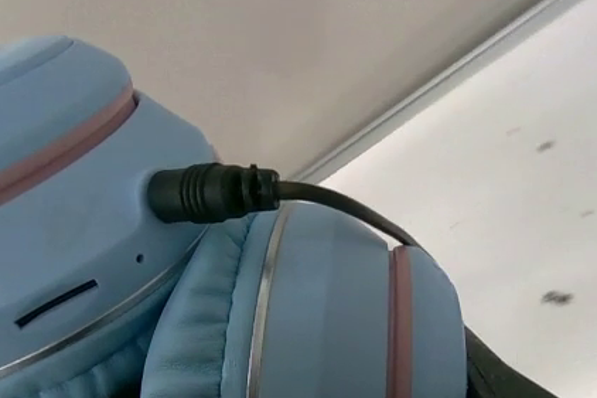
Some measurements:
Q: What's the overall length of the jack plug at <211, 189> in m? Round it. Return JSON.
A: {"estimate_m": 0.02}
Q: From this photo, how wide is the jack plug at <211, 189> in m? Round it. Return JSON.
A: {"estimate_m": 0.01}
